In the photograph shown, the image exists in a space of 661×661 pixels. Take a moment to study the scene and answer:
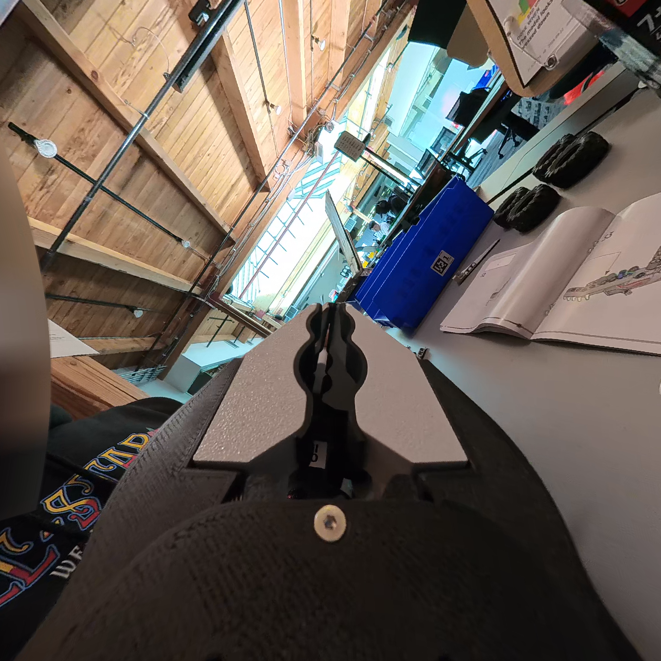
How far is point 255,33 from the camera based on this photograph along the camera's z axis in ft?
10.893

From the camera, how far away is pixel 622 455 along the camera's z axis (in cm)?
13.5

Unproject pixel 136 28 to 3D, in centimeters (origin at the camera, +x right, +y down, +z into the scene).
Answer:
(-156.3, -243.6, 223.4)

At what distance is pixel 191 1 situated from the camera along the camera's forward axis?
8.084 feet

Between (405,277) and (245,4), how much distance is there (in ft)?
14.063

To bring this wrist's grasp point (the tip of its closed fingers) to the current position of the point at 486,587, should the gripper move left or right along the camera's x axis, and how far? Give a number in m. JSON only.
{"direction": "right", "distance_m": 0.024}

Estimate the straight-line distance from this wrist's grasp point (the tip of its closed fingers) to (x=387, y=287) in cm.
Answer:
38.3

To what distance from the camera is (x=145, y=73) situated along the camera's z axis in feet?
8.128

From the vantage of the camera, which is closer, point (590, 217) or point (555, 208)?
point (590, 217)

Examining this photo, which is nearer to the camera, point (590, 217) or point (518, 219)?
point (590, 217)

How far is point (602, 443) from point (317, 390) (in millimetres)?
167

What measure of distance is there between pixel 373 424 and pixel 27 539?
259mm

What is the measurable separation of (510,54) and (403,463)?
0.525 meters

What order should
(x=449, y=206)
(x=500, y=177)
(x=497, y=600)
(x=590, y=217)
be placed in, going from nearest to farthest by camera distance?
1. (x=497, y=600)
2. (x=590, y=217)
3. (x=449, y=206)
4. (x=500, y=177)

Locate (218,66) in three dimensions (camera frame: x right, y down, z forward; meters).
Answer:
(-1.240, -2.912, 3.060)

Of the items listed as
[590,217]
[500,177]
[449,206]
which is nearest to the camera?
[590,217]

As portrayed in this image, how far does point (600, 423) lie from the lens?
5.98 inches

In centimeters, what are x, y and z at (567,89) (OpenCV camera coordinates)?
(134.7, -136.7, 157.4)

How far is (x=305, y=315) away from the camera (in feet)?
0.389

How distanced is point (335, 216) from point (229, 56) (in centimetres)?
278.5

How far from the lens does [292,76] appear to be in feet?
14.089

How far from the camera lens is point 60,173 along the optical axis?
7.840 feet

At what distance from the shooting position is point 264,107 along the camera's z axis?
13.944 ft

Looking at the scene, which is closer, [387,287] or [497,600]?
[497,600]

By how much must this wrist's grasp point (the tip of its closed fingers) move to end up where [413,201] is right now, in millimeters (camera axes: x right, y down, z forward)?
(970, -1483, 3069)

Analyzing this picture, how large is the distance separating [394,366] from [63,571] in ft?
0.819

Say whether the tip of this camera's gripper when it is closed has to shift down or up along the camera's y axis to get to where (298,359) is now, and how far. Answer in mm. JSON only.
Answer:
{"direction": "down", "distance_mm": 25}
